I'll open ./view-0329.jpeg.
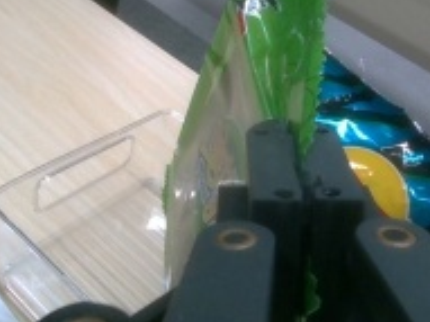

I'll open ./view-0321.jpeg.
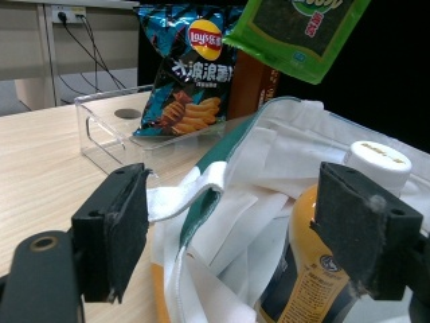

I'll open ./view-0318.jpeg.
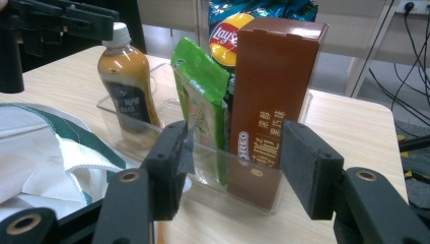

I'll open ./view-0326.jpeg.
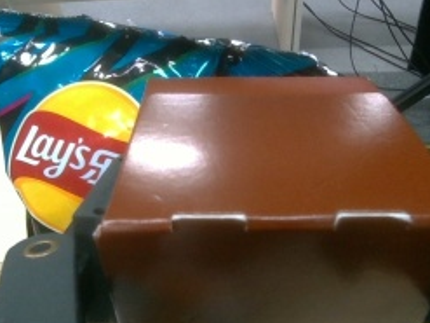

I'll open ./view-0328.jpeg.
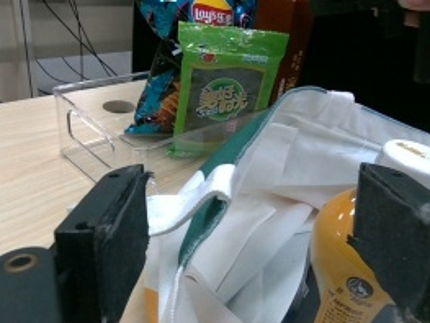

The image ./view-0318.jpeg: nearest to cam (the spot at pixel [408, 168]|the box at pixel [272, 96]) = box at pixel [272, 96]
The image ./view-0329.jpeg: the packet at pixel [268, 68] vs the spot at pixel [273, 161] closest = spot at pixel [273, 161]
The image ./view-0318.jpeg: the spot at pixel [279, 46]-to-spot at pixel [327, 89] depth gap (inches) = 59.7
